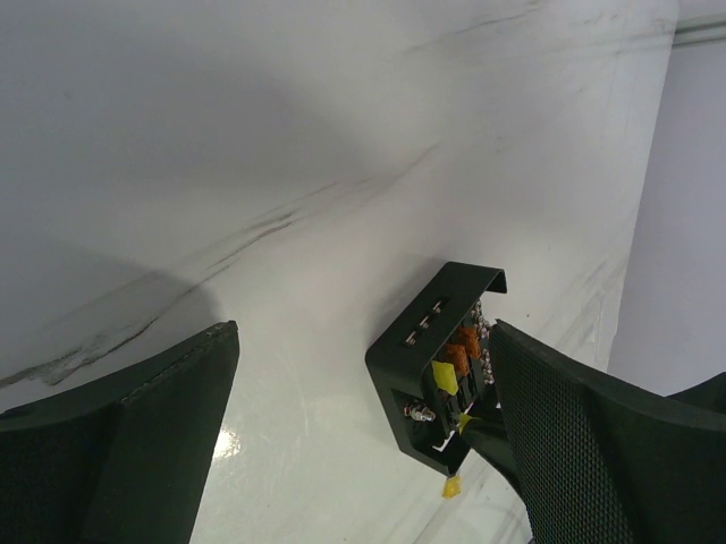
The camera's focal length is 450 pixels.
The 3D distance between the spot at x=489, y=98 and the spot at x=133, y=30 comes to 20.5 centimeters.
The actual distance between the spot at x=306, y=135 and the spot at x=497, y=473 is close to 34.4 centimeters.
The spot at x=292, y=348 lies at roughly 18.2 centimeters from the camera.
